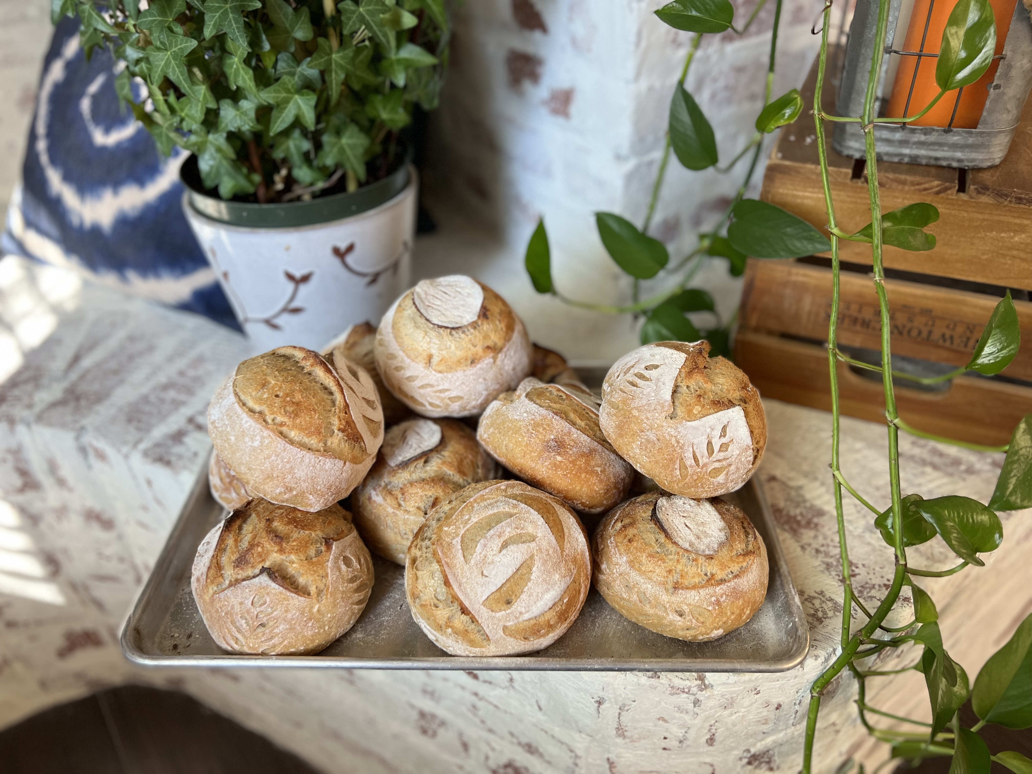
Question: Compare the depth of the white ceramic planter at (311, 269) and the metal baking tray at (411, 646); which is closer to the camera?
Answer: The metal baking tray

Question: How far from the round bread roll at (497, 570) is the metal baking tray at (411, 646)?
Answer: About 93 millimeters

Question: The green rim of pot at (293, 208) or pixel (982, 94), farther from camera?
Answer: The green rim of pot at (293, 208)

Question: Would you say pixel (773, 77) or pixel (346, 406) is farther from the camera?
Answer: Pixel (773, 77)

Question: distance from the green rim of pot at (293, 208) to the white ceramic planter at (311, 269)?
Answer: About 59 millimeters

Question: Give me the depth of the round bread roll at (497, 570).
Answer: About 601 millimeters

